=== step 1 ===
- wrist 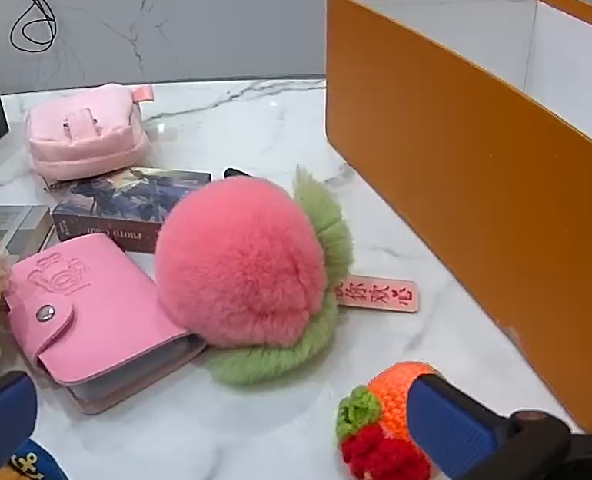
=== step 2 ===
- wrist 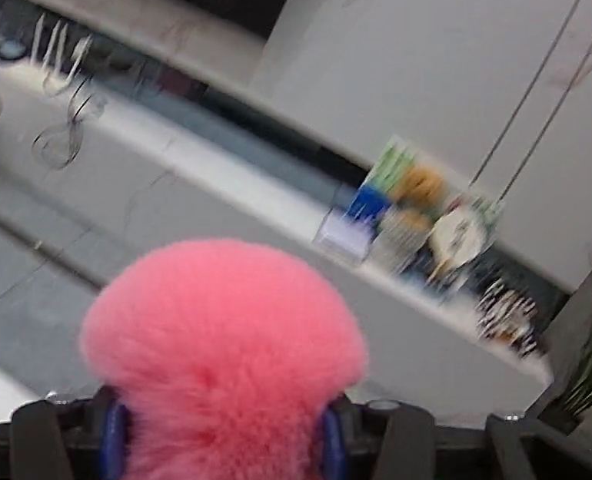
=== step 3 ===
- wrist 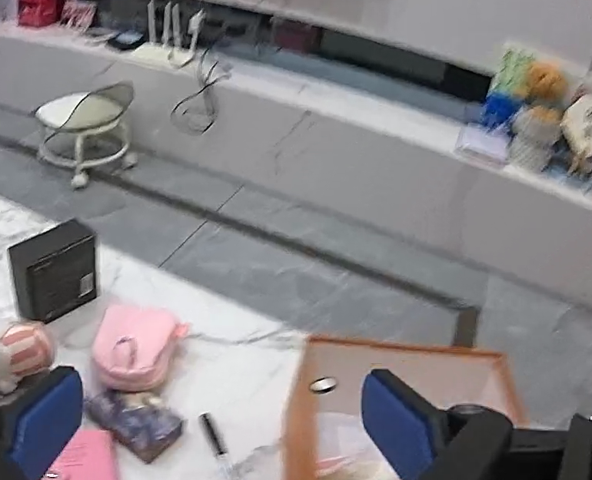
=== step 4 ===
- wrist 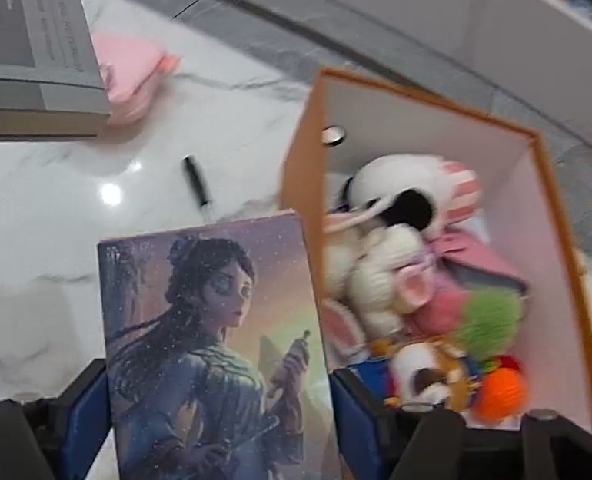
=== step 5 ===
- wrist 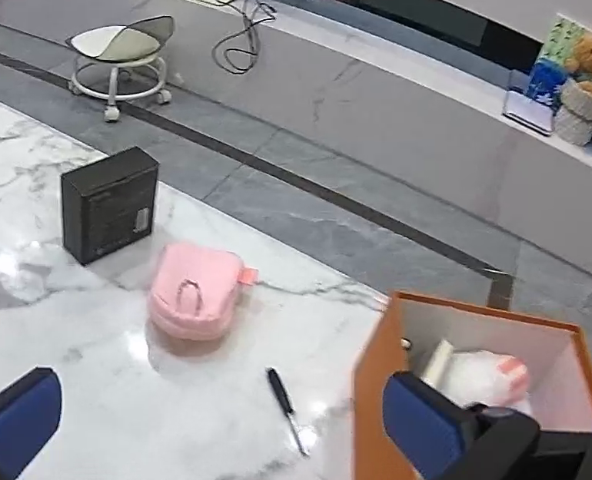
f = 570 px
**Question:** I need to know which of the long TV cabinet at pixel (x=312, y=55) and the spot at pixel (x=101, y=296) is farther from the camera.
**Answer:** The long TV cabinet at pixel (x=312, y=55) is more distant.

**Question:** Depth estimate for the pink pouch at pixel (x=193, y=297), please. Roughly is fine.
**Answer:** Approximately 0.52 m.

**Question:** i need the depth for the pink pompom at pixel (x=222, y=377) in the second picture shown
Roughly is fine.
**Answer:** I'd estimate 0.10 m.

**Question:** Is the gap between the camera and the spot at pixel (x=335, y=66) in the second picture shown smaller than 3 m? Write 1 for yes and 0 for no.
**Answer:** 1

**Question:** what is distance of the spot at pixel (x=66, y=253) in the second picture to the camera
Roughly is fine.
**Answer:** The depth is 1.50 m.

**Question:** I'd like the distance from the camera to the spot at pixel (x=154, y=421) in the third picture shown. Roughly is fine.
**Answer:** 0.53 m, roughly.

